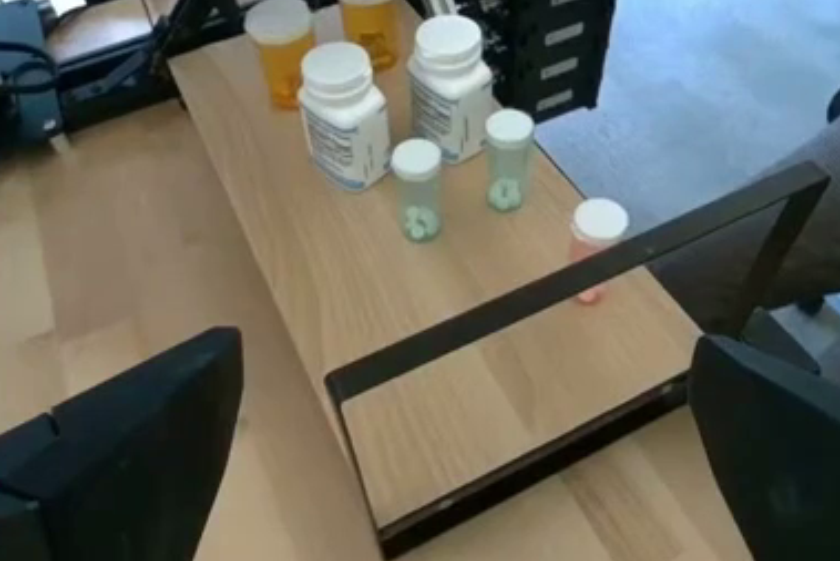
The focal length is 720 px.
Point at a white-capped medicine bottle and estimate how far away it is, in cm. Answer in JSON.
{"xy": [340, 98], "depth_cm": 40.6}
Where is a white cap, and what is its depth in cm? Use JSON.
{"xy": [280, 16], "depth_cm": 47.0}
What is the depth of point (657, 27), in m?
1.917
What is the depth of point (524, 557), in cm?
35.6
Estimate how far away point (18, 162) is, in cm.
56.5
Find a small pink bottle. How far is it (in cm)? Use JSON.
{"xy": [601, 220], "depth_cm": 35.1}
